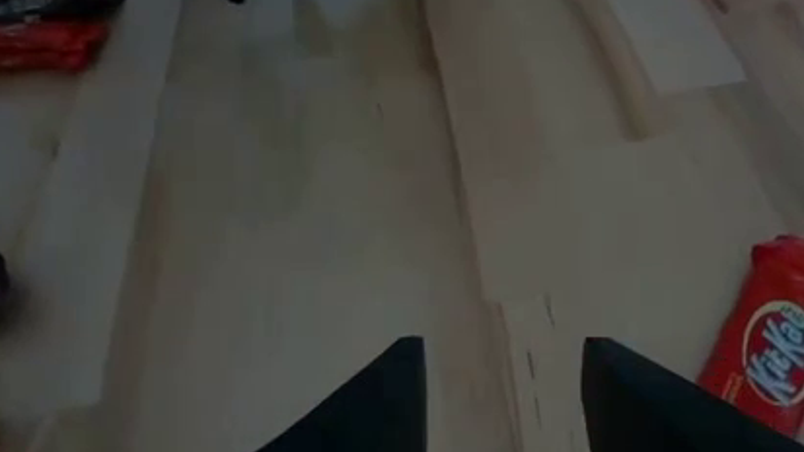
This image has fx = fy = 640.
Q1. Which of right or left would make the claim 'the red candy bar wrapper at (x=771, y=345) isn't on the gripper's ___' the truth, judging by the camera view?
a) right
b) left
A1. b

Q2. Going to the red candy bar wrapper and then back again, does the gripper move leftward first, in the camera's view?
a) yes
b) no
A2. b

